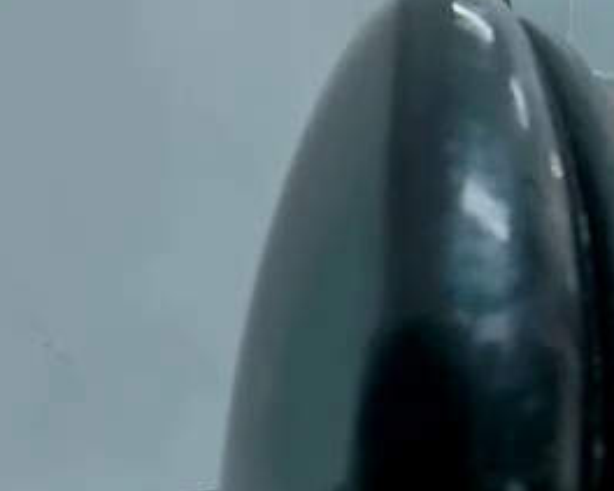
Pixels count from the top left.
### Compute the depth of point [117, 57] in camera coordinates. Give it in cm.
45.3 centimetres

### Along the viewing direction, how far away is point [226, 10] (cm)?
73.6 centimetres

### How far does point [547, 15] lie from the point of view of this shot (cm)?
316.4 centimetres

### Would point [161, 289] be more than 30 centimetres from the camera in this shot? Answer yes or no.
Yes

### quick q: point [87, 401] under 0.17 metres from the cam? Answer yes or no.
No

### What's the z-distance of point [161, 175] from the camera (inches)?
21.2 inches

